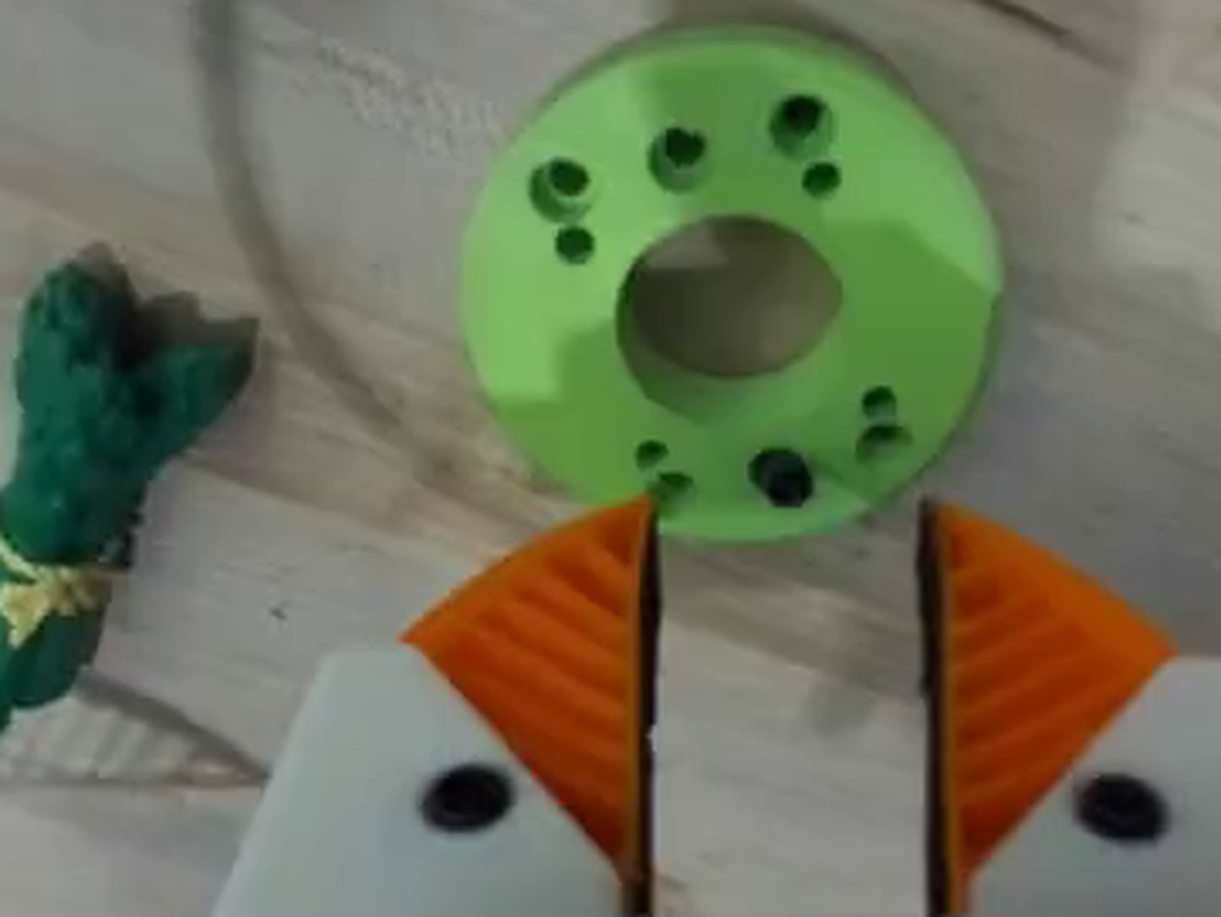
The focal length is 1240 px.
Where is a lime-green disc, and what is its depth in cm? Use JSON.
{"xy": [735, 123], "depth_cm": 18.4}
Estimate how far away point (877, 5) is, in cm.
19.4
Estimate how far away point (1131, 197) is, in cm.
21.0
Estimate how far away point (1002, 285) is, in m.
0.22
